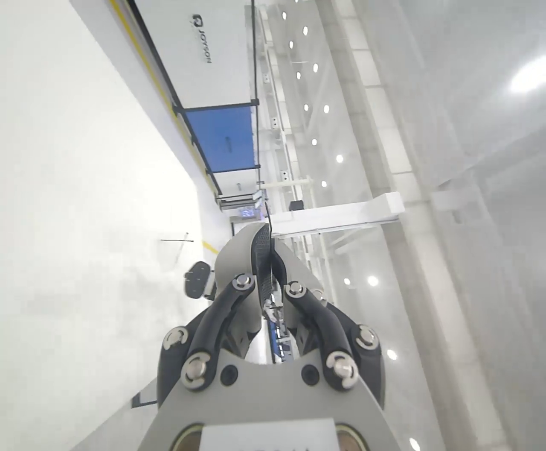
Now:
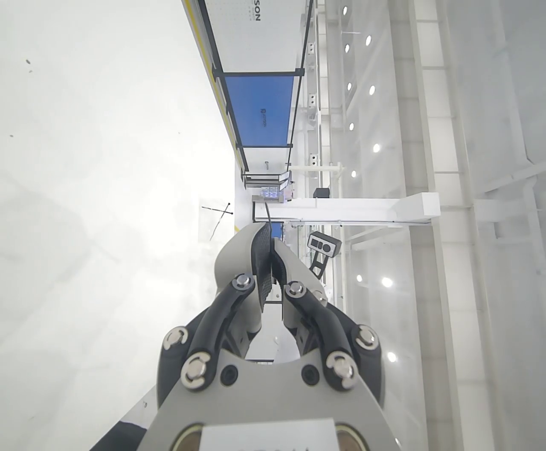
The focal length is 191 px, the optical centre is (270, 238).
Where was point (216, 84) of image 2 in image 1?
[178, 119]
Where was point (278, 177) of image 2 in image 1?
[251, 197]
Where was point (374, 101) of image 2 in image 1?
[330, 118]
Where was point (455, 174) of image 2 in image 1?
[410, 173]
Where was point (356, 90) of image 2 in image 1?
[313, 110]
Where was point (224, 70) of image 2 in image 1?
[184, 106]
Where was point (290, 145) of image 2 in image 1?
[258, 166]
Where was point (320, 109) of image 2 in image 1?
[283, 130]
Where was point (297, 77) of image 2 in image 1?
[253, 107]
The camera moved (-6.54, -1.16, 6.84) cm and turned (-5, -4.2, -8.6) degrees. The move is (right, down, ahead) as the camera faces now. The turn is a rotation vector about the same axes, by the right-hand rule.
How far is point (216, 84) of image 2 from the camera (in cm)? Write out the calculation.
In image 1: (178, 119)
Lens distortion: small
Without the rotation = (178, 119) rotated by (5, 4.2, 8.6) degrees = (210, 86)
Disparity in x = 210 − 216 = -6 px, too small to triangulate
Depth ≈ 225.4 cm
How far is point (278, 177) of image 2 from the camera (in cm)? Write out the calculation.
In image 1: (251, 197)
Lens distortion: small
Without the rotation = (251, 197) rotated by (5, 4.2, 8.6) degrees = (272, 178)
Disparity in x = 272 − 278 = -6 px, too small to triangulate
Depth ≈ 375.4 cm
